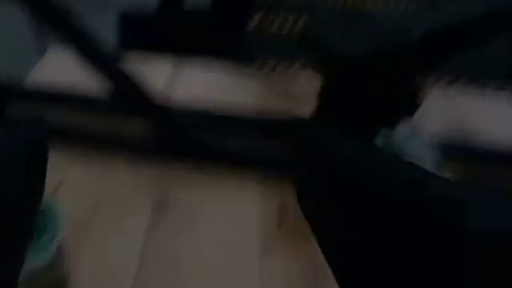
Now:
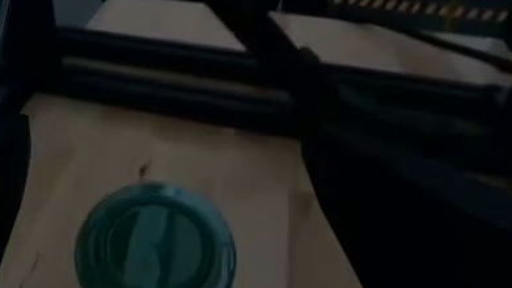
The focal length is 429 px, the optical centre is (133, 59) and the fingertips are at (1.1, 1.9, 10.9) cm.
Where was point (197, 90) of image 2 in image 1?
[100, 126]
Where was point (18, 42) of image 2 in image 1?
out of view
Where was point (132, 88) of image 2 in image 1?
[55, 127]
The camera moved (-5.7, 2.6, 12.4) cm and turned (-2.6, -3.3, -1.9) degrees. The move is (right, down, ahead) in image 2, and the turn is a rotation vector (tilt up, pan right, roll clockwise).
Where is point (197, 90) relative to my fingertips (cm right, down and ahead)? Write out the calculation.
In image 1: (100, 126)
Lens distortion: small
Without the rotation = (100, 126) rotated by (2.6, 3.3, 1.9) degrees = (123, 105)
Shift in x = 123 - 197 = -74 px
Pixels from centre = 123 - 133 = -10 px
Depth = (focal length · move right - pixels from centre · move ahead) / shift = (429 · (-5.7) - (-10) · 12.4) / (-74) = (-2445.3 - (-124)) / (-74) = -2321.3 / (-74) = 31.4 cm
Right of the camera = (x - centre x) · depth / focal length = (197 - 133) · 31.4 / 429 = 4.7 cm
Down from the camera = (y - centre y) · depth / focal length = (90 - 59) · 31.4 / 429 = 2.3 cm
From the fingertips = (right, down, depth) - fingertips = (4.7, 2.3, 31.4) - (1.1, 1.9, 10.9) = (3.6, 0.4, 20.5) cm
Would closing now pinch that exact spot? no
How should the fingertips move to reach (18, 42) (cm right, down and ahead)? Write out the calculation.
In image 1: out of view, so can't triangulate
Depth ≈ 31.6 cm
Right of the camera = (x - centre x) · depth / focal length = (18 - 133) · 31.6 / 429 = -8.5 cm
Down from the camera = (y - centre y) · depth / focal length = (42 - 59) · 31.6 / 429 = -1.3 cm
From the fingertips = (right, down, depth) - fingertips = (-8.5, -1.3, 31.6) - (1.1, 1.9, 10.9) = (-9.6, -3.2, 20.7) cm
Would closing now pinch that exact spot? no
